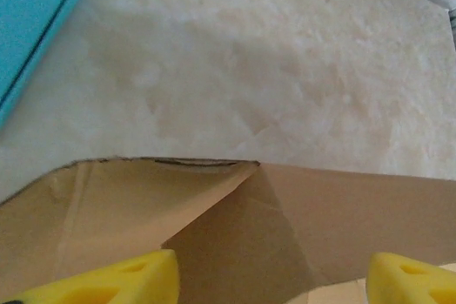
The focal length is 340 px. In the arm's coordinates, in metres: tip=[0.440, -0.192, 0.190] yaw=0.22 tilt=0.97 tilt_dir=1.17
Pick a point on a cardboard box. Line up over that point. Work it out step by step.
Cardboard box: at (81, 226)
Where the gripper would land: (100, 252)
Offset right in the image ≈ -0.013 m
Offset up in the image ≈ 0.016 m
Image right, in the arm's axes = (cos(yaw), sin(yaw)) = (cos(0.22), sin(0.22)) = (0.976, 0.218)
Image up, in the arm's axes = (-sin(yaw), cos(yaw)) = (-0.218, 0.976)
Move = offset right × image right + offset up × image up = -0.013 × (0.976, 0.218) + 0.016 × (-0.218, 0.976) = (-0.016, 0.013) m
Target = tip + move = (0.440, -0.192) + (-0.016, 0.013) = (0.424, -0.179) m
Length of the move = √((-0.016)² + 0.013²) = 0.021 m
Already lined up (within 0.02 m)? 0.021 ≥ 0.02, so no
